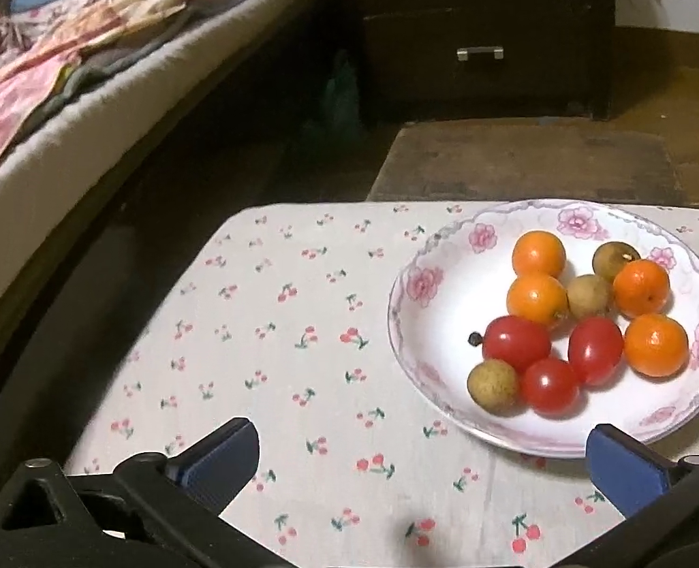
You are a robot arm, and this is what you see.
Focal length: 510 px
- pixel (103, 439) depth (from camera) (millimeters): 281
- pixel (103, 439) → pixel (625, 133) length (millimeters): 519
- pixel (135, 475) or pixel (506, 113) in front: pixel (135, 475)
- nearer item, pixel (625, 133) vs pixel (251, 13): pixel (625, 133)
- closer to camera (pixel (66, 130) vs pixel (345, 516)): pixel (345, 516)
